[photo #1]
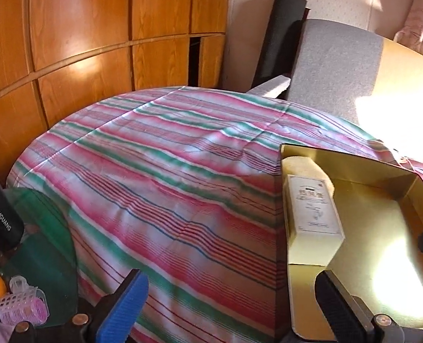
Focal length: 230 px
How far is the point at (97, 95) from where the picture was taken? 70.2 cm
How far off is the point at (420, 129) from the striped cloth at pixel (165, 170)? 108.4 cm
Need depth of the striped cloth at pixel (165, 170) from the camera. 35.4 cm
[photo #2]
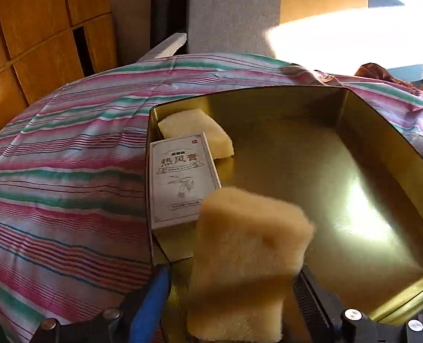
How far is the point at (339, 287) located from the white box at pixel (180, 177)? 15.4 cm
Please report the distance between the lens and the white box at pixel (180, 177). 16.9 cm
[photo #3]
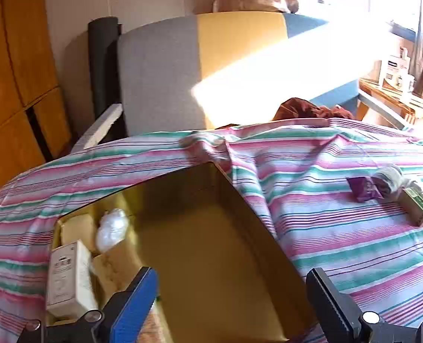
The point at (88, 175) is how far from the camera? 47.8 cm
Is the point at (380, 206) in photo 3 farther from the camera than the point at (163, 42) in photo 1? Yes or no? no
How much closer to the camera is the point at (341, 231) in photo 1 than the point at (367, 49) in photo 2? 53.9 cm
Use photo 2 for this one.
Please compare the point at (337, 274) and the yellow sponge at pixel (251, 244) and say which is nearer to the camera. the yellow sponge at pixel (251, 244)
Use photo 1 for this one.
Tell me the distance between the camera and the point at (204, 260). 22.6 cm
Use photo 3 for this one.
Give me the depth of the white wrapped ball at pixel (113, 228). 30.0 cm
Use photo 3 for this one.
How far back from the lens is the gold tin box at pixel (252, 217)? 26.9 cm
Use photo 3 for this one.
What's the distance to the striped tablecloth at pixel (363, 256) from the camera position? 24.4 cm
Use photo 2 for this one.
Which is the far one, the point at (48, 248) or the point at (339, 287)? the point at (48, 248)
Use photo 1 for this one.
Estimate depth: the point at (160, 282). 20.3 cm
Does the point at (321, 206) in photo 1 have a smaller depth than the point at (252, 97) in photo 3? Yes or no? yes
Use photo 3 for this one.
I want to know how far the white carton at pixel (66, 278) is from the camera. 20.9 cm
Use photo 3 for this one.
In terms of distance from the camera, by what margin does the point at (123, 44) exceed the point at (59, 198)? 46.6 cm
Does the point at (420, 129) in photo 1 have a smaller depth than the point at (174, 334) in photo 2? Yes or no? no
